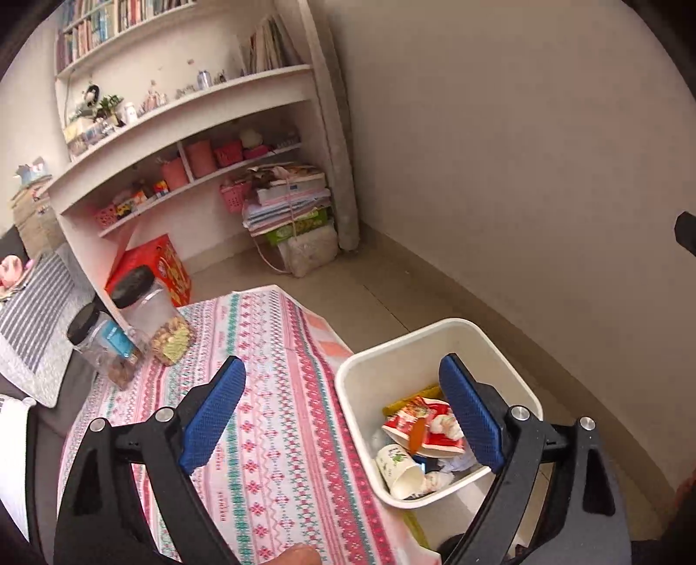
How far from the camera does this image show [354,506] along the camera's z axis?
0.688 ft

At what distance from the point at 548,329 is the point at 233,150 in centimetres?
119.6

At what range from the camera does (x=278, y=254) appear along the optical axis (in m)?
1.04

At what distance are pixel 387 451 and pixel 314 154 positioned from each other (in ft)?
3.22

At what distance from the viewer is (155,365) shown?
416mm

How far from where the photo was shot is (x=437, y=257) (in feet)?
2.48

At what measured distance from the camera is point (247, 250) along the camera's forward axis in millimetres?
1287

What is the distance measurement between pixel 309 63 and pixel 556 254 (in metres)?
0.84

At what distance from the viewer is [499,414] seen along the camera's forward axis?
0.07 m

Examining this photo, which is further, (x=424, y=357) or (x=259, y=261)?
(x=259, y=261)

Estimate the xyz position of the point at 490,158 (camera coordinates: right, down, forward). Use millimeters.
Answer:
(302, -263, 440)

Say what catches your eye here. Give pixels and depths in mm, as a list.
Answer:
- paper cup [400,472]: 319 mm
- white square trash bin [379,370]: 388 mm
- white bookshelf [183,131]: 591 mm
- patterned pink cloth [270,391]: 345 mm
- red snack wrapper [413,424]: 402 mm
- red box [165,265]: 901 mm

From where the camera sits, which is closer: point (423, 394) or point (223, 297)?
point (423, 394)

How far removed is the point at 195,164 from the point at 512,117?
1061mm

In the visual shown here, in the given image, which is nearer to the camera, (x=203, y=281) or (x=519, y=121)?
(x=519, y=121)

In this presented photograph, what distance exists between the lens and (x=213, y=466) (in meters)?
0.26

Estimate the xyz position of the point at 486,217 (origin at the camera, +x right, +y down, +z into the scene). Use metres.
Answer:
(0.320, -0.159, 0.524)

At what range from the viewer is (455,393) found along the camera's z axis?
0.295 ft
